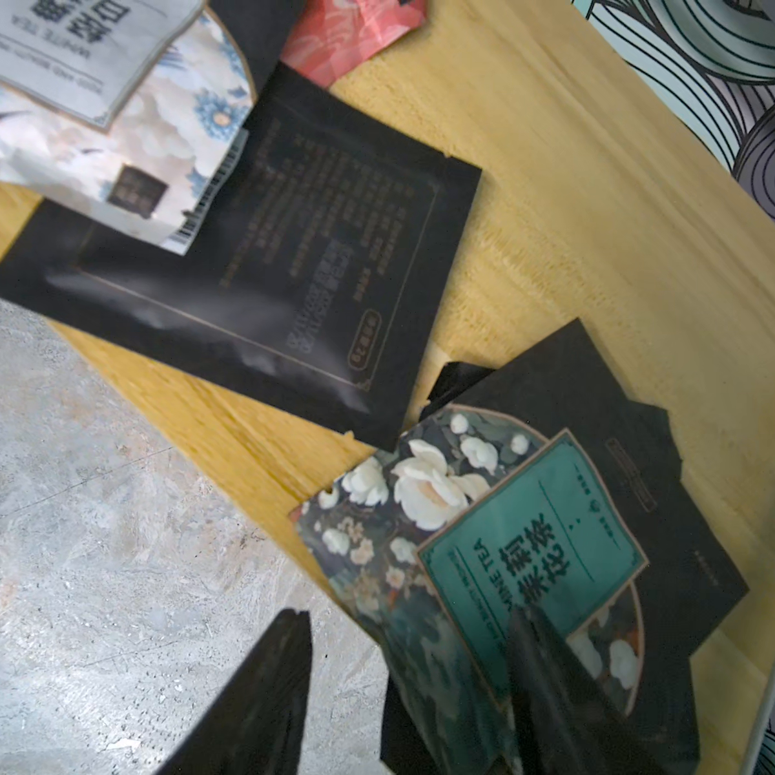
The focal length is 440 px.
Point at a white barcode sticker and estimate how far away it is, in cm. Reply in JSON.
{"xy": [180, 240], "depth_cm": 10.0}
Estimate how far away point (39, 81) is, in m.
0.091
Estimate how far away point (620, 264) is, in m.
0.136
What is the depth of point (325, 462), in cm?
9.9
